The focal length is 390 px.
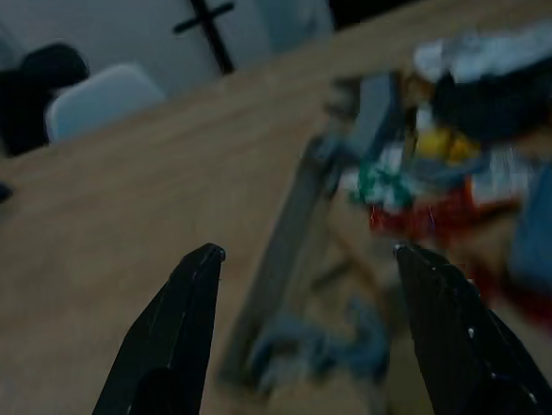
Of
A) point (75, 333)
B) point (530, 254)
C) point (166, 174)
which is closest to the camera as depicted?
point (530, 254)

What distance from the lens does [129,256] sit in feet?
1.27

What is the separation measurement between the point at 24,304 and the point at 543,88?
1.614 feet

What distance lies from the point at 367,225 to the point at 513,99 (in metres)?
0.14

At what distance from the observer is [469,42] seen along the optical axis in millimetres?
295

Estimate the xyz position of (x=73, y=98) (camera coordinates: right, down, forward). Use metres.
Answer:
(-0.438, -0.235, 0.813)

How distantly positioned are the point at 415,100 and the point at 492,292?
18.7cm

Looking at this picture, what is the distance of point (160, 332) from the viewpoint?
72 millimetres

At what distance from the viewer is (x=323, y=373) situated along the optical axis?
189 mm

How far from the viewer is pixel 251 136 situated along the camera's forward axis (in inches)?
17.97

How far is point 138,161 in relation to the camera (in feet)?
1.69

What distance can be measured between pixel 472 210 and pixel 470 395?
7.53 inches

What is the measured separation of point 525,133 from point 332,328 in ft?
0.62

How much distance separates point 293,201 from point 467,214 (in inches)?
4.73

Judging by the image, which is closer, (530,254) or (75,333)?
(530,254)

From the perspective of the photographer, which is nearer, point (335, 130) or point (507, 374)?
point (507, 374)

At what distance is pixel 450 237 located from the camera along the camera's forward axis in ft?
0.76

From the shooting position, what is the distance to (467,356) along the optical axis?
71 mm

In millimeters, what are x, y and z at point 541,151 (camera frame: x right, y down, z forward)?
(173, -37, 248)

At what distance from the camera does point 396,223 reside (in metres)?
0.25

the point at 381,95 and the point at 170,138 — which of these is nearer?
the point at 381,95

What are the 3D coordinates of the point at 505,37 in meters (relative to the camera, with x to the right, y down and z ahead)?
(0.178, -0.132, 0.293)

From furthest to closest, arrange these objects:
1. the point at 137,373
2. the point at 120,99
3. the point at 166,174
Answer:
1. the point at 120,99
2. the point at 166,174
3. the point at 137,373
